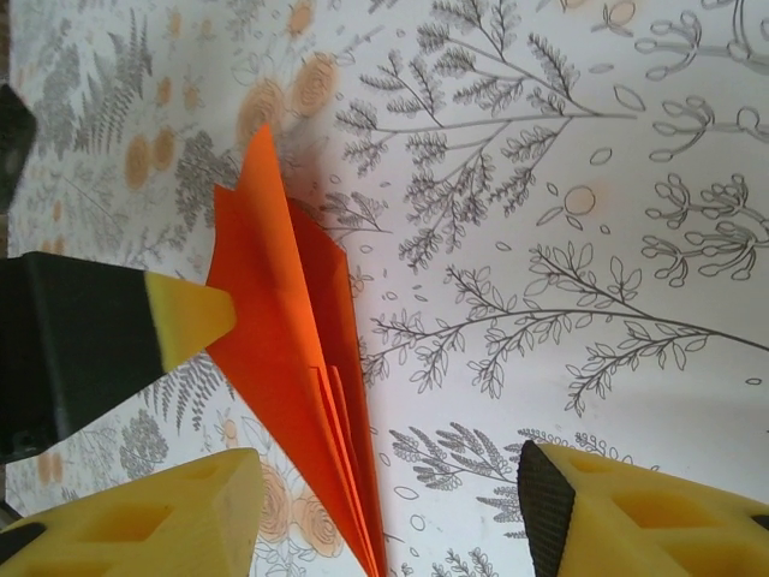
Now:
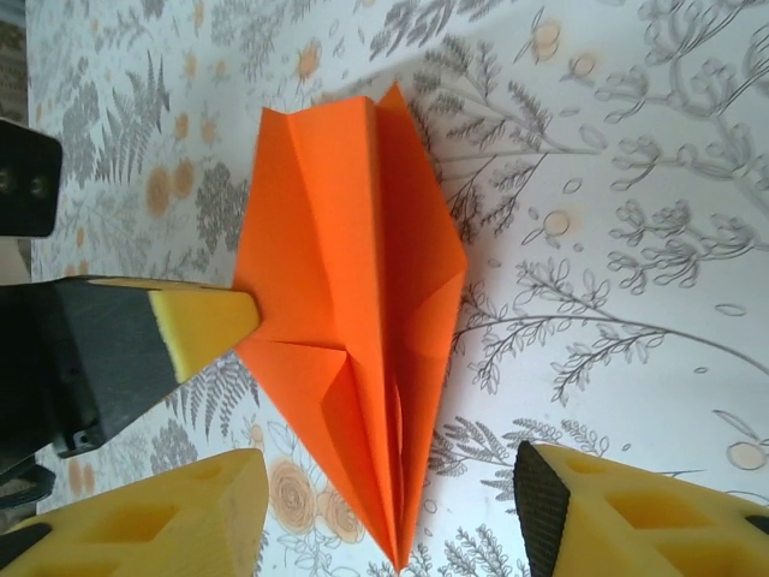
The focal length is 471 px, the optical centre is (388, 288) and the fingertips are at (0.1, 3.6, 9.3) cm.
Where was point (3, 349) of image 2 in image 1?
out of view
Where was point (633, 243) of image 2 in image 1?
[674, 225]
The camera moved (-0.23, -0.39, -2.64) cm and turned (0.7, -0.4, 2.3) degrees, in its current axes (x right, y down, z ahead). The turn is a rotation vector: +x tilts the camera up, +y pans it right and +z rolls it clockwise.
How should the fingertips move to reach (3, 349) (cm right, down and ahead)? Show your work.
In image 1: out of view, so can't triangulate
Depth by eye: about 15.5 cm
Right of the camera: about -12.9 cm
Down from the camera: about 2.0 cm
Offset = (right, down, depth) - fingertips = (-12.9, 2.0, 15.5) - (0.1, 3.6, 9.3) = (-13.0, -1.6, 6.2) cm
Between the fingers? no
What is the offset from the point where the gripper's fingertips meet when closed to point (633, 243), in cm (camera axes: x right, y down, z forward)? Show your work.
In image 1: (674, 225)
Lens distortion: small
Corrected for the turn = (674, 225) rotated by (-0.7, 0.4, -2.3) degrees = (675, 219)
Shift in x = 675 - 633 = 42 px
Pixels from centre = 675 - 388 = 287 px
Depth = (focal length * move right - pixels from centre * move ahead) / shift = (471 * (-0.23) - 287 * (-2.64)) / 42 = (-108.33 - (-757.68)) / 42 = 649.35 / 42 = 15.5 cm
Right of the camera = (x - centre x) * depth / focal length = (633 - 388) * 15.5 / 471 = 8.1 cm
Down from the camera = (y - centre y) * depth / focal length = (243 - 288) * 15.5 / 471 = -1.5 cm
Offset = (right, down, depth) - fingertips = (8.1, -1.5, 15.5) - (0.1, 3.6, 9.3) = (8.0, -5.1, 6.2) cm
Between the fingers? no
